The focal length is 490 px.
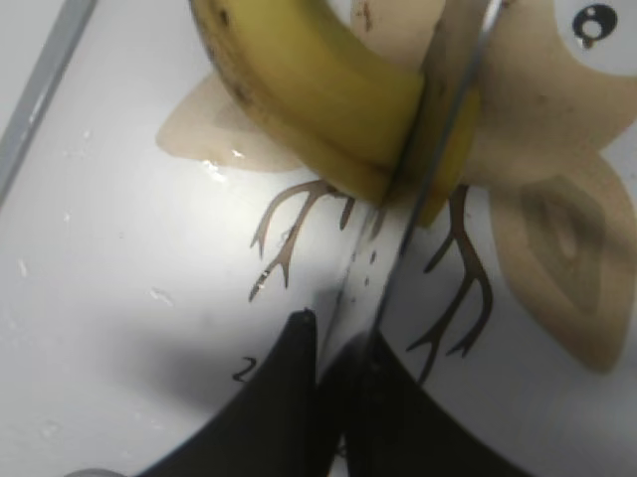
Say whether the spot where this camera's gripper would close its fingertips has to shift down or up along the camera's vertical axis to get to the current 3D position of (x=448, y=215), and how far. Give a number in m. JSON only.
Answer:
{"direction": "up", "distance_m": 0.035}

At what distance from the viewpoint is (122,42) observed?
0.133 metres

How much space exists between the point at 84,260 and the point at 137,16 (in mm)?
69

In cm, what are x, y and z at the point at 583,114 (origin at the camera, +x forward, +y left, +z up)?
(13.1, -7.0, 2.9)

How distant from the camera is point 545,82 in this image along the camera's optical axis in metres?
0.130

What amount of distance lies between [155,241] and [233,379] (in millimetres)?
45

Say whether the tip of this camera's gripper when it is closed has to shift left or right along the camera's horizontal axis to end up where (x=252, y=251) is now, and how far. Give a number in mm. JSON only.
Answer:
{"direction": "left", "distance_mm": 22}

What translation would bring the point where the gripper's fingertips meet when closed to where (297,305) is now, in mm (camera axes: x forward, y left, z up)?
(18, 9, 9)

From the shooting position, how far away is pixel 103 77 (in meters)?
0.134

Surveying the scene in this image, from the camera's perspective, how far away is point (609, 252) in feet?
0.440

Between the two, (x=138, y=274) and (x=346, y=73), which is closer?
(x=346, y=73)

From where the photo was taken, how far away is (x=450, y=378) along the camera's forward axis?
0.139m

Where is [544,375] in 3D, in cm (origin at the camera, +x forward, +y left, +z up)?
(13.8, -6.2, -4.3)

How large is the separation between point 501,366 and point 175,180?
105 millimetres

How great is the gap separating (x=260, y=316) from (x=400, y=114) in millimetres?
70

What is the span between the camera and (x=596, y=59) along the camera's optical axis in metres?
0.129

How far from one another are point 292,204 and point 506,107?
63 mm

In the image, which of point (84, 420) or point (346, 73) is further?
point (84, 420)

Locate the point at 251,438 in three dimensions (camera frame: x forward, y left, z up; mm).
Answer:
(69, 10, -30)

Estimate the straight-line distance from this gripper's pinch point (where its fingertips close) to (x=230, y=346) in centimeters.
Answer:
3.5

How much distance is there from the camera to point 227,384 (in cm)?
14.1

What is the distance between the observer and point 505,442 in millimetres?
140

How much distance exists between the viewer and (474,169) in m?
0.133

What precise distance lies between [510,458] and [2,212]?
16.0 cm
